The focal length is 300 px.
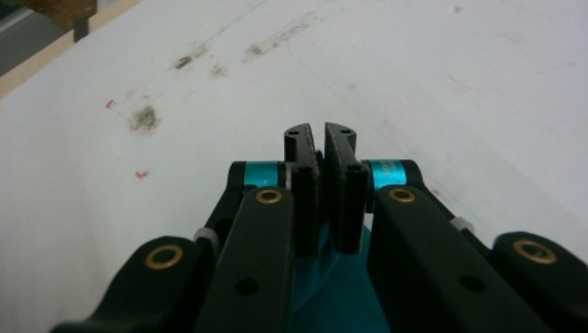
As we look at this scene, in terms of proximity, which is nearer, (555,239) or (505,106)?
(555,239)

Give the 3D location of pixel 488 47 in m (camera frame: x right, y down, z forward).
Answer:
(0.133, -0.080, 0.203)

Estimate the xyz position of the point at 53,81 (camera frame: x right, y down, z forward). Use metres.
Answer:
(-0.261, -0.092, 0.325)

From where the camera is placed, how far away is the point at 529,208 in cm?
15.4

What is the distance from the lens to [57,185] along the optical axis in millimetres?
251

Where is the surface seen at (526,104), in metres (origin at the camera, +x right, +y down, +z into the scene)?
(0.139, -0.037, 0.179)

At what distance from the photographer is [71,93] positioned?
0.305m

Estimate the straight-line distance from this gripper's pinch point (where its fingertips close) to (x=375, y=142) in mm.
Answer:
95

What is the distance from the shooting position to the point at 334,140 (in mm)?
109

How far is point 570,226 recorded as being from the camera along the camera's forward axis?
146 millimetres

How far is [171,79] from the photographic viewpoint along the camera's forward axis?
0.274 meters

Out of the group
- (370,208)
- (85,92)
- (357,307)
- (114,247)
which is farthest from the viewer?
(85,92)

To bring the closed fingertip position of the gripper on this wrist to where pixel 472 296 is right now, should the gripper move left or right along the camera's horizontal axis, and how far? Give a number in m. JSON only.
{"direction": "right", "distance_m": 0.020}

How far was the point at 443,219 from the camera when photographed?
68mm

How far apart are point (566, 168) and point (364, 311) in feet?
0.436

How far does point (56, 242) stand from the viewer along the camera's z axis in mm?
225

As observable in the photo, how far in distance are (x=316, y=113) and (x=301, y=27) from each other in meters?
0.094

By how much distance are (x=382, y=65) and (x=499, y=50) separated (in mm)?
76

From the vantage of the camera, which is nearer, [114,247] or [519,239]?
[519,239]

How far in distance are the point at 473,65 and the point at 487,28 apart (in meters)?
0.036

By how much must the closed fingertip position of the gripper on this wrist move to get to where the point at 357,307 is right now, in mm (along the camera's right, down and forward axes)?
(18, 54, 15)

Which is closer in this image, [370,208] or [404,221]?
[404,221]

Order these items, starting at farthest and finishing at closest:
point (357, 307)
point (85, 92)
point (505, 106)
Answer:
point (85, 92) > point (505, 106) > point (357, 307)

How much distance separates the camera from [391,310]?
0.070 meters

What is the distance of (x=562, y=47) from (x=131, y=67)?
35.0 centimetres

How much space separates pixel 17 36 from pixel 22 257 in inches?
89.29

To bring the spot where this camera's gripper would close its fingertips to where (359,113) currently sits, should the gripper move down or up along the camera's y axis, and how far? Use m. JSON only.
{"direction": "up", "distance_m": 0.043}
